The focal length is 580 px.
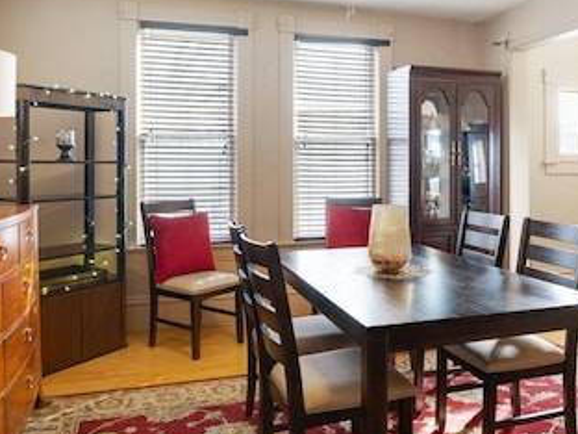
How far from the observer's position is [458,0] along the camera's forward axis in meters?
4.31

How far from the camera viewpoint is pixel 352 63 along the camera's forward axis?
4759 mm

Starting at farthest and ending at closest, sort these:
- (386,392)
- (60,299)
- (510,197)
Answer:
(510,197)
(60,299)
(386,392)

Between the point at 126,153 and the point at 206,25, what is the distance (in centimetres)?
114

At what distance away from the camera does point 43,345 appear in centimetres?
369

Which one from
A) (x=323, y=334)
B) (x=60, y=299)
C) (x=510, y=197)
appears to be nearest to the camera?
(x=323, y=334)

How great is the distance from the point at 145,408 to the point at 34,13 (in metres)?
2.85

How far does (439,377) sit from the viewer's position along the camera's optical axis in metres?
2.59

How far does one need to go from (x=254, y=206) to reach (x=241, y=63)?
1121 millimetres

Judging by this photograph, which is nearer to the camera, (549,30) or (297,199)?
(549,30)

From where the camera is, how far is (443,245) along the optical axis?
4.56m

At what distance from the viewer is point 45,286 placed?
3.79 m

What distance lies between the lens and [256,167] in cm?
462

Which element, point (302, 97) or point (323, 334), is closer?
point (323, 334)

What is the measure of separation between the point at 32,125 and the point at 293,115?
1849mm

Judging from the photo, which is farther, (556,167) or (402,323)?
(556,167)

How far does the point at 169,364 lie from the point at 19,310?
4.36 feet

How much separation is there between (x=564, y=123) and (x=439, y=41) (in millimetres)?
1614

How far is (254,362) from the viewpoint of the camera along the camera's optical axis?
284 cm

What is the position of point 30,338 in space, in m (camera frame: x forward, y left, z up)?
(2.93, 1.17, -0.55)

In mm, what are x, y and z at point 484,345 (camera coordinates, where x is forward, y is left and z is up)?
(2311, -803, -522)

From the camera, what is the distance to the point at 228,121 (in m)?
4.59

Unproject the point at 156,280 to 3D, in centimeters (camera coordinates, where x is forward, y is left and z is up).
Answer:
(414, 87, -42)
